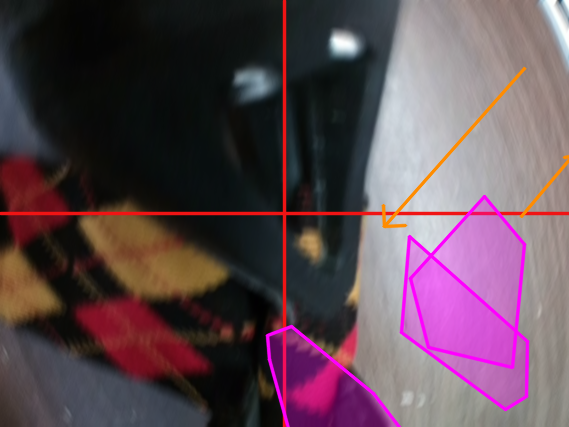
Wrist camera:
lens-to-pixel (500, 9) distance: 9.3 cm
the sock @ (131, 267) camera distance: 8.9 cm
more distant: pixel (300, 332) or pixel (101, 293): pixel (101, 293)
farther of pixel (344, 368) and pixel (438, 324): pixel (438, 324)
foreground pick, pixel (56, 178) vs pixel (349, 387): pixel (349, 387)
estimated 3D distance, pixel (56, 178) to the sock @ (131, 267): 4.8 cm
